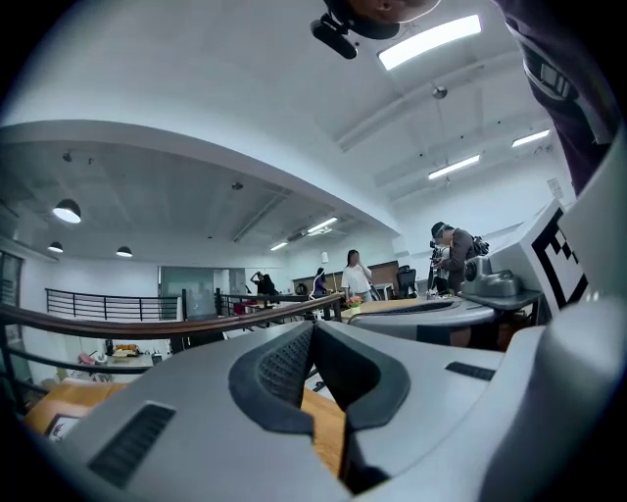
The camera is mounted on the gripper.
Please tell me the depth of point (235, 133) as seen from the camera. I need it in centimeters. 112.4 cm
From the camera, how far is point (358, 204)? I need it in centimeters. 265.6 cm
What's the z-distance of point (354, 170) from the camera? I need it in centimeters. 313.0 cm
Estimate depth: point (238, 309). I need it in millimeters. 4109 mm
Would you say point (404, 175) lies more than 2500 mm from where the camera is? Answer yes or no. Yes
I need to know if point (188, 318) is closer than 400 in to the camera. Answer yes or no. Yes
